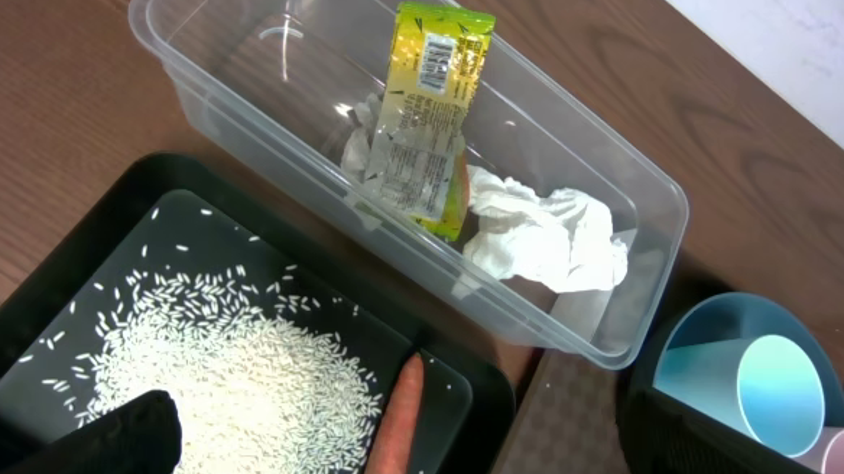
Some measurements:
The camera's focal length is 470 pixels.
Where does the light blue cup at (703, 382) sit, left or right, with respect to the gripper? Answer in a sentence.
With respect to the fingers, the light blue cup at (703, 382) is located on the right.
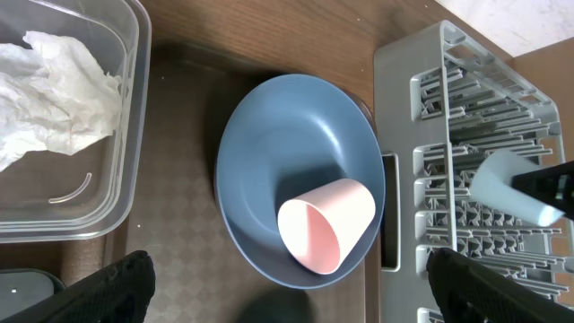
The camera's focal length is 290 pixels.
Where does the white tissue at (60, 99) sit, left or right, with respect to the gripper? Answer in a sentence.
With respect to the fingers, the white tissue at (60, 99) is located on the left.
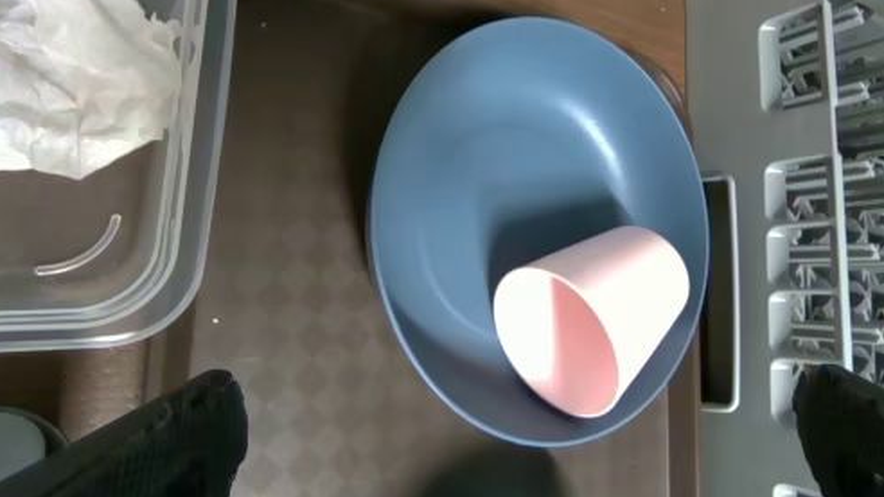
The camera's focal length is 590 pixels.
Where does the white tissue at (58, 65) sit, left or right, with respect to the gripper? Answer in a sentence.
With respect to the fingers, the white tissue at (58, 65) is located on the left.
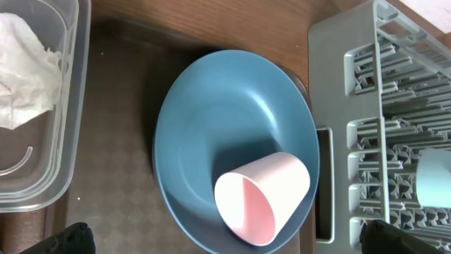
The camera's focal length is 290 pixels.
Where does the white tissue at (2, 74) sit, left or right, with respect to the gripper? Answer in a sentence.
With respect to the fingers, the white tissue at (2, 74) is located on the left.
